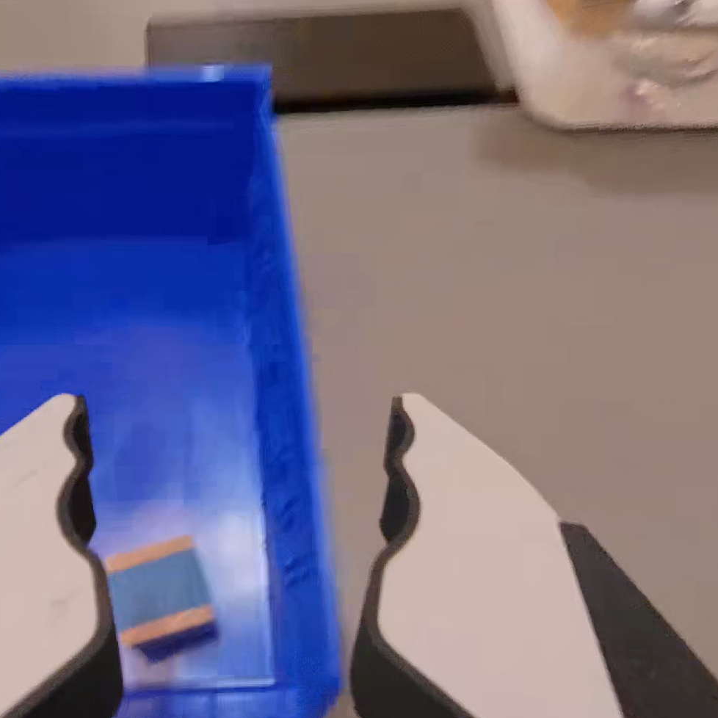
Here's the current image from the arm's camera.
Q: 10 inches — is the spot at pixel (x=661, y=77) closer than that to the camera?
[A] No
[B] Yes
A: [A]
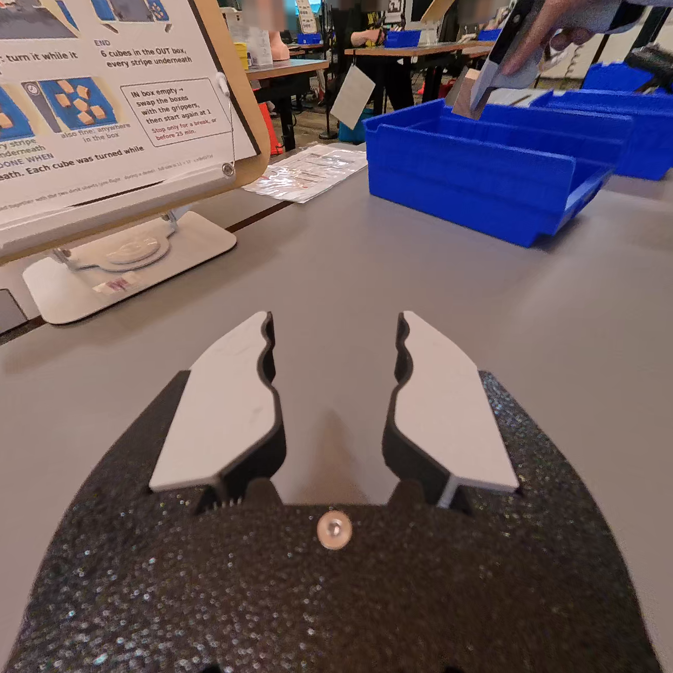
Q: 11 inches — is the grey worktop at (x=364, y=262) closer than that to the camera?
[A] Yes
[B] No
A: [B]
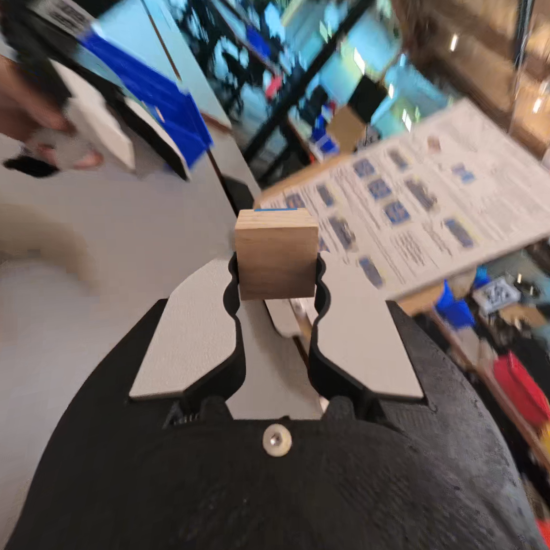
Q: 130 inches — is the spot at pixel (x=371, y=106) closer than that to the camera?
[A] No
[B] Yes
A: [B]
